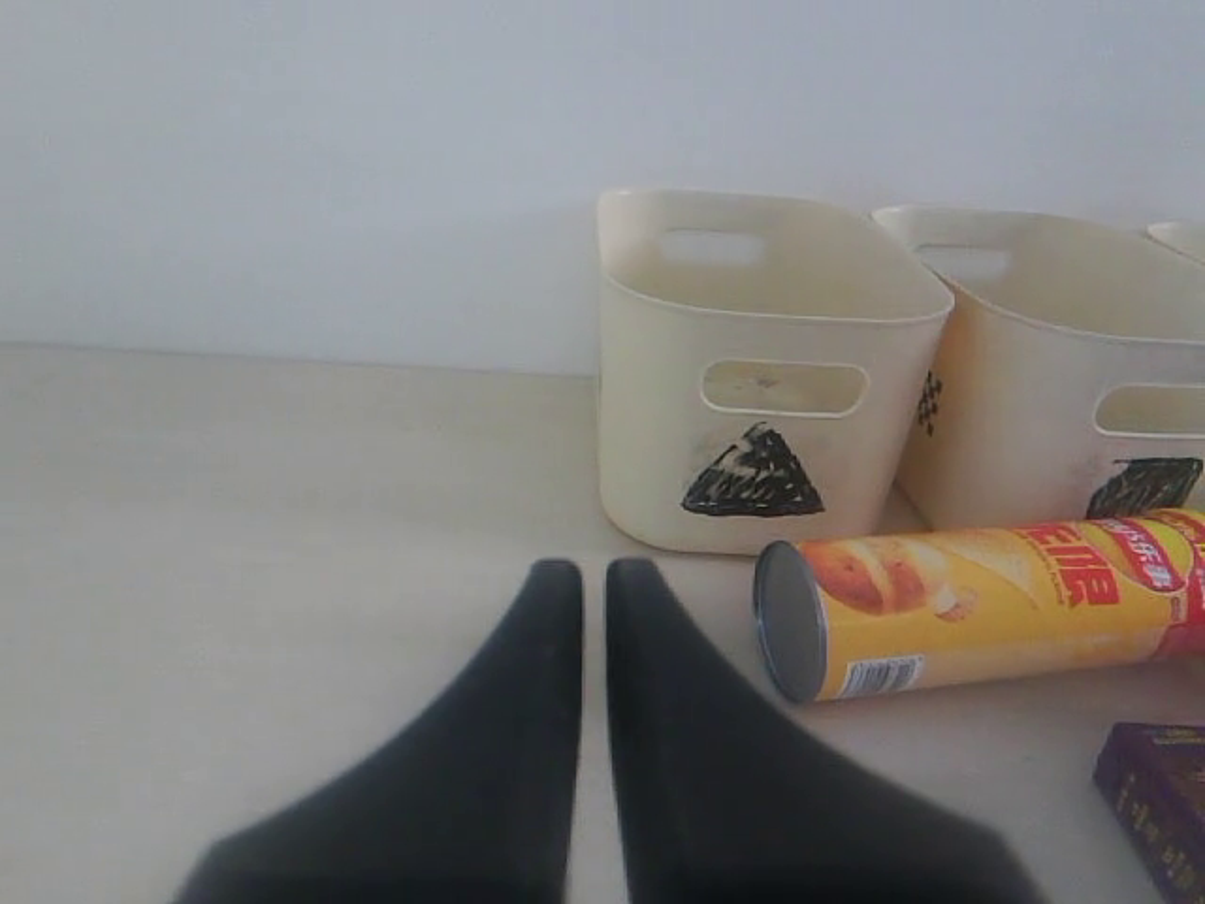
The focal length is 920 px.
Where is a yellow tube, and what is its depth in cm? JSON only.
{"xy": [980, 601], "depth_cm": 39.0}
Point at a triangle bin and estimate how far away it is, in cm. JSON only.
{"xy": [754, 360], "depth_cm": 43.4}
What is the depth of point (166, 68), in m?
0.593
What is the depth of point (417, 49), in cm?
59.1
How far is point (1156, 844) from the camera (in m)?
0.331
